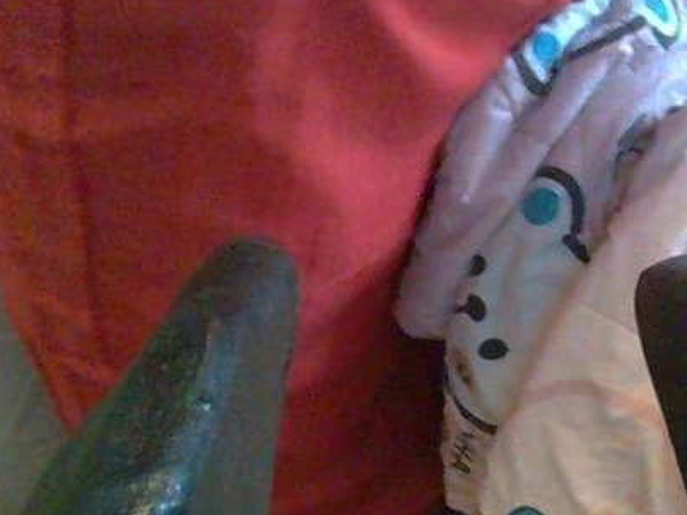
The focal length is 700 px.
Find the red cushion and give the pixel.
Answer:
(211, 55)

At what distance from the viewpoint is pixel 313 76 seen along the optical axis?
25.9 centimetres

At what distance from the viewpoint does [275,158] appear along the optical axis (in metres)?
0.286

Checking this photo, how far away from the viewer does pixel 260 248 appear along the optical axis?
3.83 inches

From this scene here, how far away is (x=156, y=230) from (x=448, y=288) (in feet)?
0.850

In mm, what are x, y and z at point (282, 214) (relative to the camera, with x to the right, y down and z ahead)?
(-27, -20, 320)

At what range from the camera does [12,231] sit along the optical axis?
0.975 ft

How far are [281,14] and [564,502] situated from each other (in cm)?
32.6

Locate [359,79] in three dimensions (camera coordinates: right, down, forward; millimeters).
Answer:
(7, -72, 279)

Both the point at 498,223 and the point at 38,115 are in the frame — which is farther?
the point at 498,223

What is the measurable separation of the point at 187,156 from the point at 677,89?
329 mm

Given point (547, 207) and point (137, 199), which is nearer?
point (137, 199)

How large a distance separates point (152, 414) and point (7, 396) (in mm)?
504

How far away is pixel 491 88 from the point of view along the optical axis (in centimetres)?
43.7

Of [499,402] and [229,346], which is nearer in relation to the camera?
[229,346]

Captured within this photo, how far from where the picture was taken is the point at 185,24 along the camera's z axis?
0.219 m

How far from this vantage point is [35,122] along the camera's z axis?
24.4 centimetres

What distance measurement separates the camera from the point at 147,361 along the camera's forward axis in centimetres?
7.1
